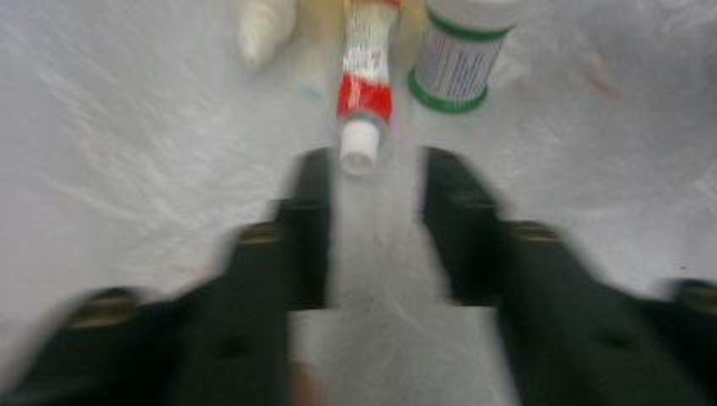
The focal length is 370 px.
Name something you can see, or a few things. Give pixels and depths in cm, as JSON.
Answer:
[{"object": "bottle", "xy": [457, 58], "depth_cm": 17.0}, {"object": "tube", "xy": [364, 83], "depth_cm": 16.9}]

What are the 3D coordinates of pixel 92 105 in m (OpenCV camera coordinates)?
(-0.125, -0.046, 0.171)

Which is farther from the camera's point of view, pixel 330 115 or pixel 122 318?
pixel 330 115

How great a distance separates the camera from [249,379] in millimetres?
49

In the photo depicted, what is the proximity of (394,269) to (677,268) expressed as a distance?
0.112m

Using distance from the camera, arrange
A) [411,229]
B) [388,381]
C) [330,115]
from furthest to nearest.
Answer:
[330,115], [411,229], [388,381]

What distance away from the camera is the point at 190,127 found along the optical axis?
0.167 metres

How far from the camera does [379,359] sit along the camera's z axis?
11.8 centimetres

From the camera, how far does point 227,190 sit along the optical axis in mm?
150

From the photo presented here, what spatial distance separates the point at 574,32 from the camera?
0.231m

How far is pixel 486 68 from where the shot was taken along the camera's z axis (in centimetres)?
17.6

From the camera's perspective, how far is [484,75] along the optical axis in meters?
0.179

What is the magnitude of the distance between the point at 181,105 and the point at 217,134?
27 mm

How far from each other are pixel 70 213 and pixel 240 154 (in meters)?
0.067

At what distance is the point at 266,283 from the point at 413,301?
7.5 centimetres

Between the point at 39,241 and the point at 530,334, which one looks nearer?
the point at 530,334

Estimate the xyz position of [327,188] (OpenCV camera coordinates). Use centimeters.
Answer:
(-0.8, -0.4, 9.4)

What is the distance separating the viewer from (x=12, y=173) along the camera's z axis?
148mm
